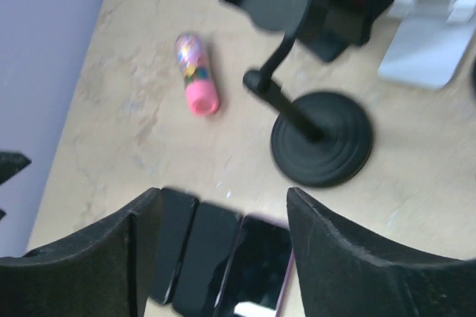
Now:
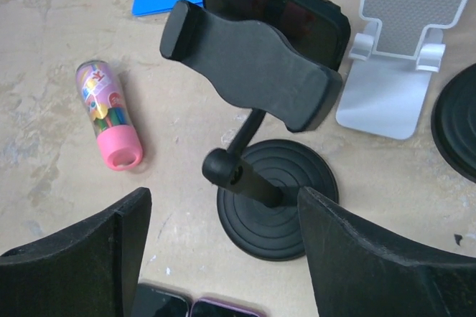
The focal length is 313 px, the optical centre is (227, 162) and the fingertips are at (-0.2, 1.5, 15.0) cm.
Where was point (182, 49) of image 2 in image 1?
out of view
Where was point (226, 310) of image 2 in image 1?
[267, 225]
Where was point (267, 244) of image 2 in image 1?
[307, 173]
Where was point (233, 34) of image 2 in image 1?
out of view
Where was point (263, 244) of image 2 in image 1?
[304, 173]
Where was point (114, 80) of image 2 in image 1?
[202, 48]
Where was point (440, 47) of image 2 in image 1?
out of view
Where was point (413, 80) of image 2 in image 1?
[454, 35]
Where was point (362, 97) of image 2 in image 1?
[404, 52]
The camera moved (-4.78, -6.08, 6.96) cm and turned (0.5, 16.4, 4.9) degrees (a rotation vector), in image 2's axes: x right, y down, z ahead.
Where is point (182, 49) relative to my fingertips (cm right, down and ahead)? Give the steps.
Same point in image 1: out of view, so can't triangulate
Depth ≈ 13.9 cm
Right of the camera = (x - centre x) × depth / focal length = (182 - 227) × 13.9 / 313 = -2.0 cm
Down from the camera = (y - centre y) × depth / focal length = (49 - 162) × 13.9 / 313 = -5.0 cm
Offset = (right, down, depth) - fingertips = (-2.0, -5.0, 13.9) - (-0.2, 1.5, 15.0) = (-1.8, -6.5, -1.1) cm
Between the fingers? no
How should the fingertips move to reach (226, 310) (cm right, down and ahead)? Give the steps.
Same point in image 1: (267, 225)
Lens distortion: small
With the camera's turn undone = (267, 225) rotated by (-0.5, -16.4, -4.9) degrees = (182, 228)
Parallax in y = 228 - 310 = -82 px
Pixels from centre = 228 - 162 = 66 px
Depth = (focal length × move down - pixels from centre × move ahead) / parallax = (313 × (-6.08) - 66 × 6.96) / (-82) = (-1903.04 - 459.36) / (-82) = -2362.4 / (-82) = 28.8 cm
Right of the camera ≈ -0.1 cm
Down from the camera ≈ 13.8 cm
Offset = (right, down, depth) - fingertips = (-0.1, 13.8, 28.8) - (-0.2, 1.5, 15.0) = (0.1, 12.3, 13.8) cm
Between the fingers? no
